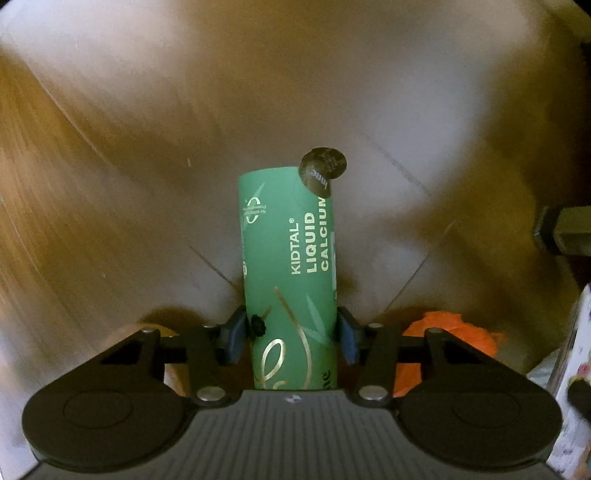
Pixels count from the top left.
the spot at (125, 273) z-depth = 18.6 centimeters
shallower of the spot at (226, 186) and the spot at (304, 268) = the spot at (304, 268)
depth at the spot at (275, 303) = 11.9 centimeters
